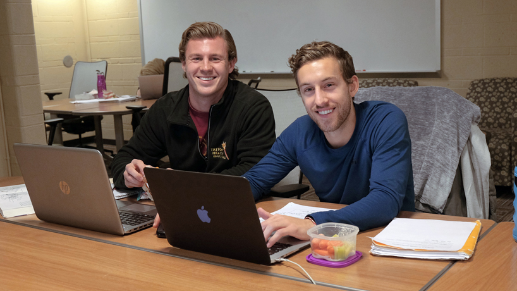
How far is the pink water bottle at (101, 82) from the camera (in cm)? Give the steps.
Opposite edges: (99, 70), (101, 98)
Physical span: about 26.6 cm
Span in the image = sqrt((101 - 99)^2 + (98 - 70)^2) = 28 px
Focal length: about 470 px
Depth = focal length * physical span / span in the image = 470 * 26.6 / 28 = 446.5 cm
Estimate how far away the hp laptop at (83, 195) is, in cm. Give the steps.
Opposite edges: (27, 190), (154, 214)
Physical span: about 36.3 cm
Span in the image = sqrt((154 - 27)^2 + (214 - 190)^2) = 129 px
Depth = focal length * physical span / span in the image = 470 * 36.3 / 129 = 132.3 cm
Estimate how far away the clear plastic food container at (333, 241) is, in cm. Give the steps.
Opposite edges: (307, 231), (358, 231)
Physical span: about 11.5 cm
Span in the image = 358 - 307 = 51 px
Depth = focal length * physical span / span in the image = 470 * 11.5 / 51 = 106.0 cm
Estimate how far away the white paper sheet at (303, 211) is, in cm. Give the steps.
Opposite edges: (271, 214), (335, 209)
Physical span: about 19.8 cm
Span in the image = sqrt((335 - 271)^2 + (214 - 209)^2) = 64 px
Depth = focal length * physical span / span in the image = 470 * 19.8 / 64 = 145.4 cm
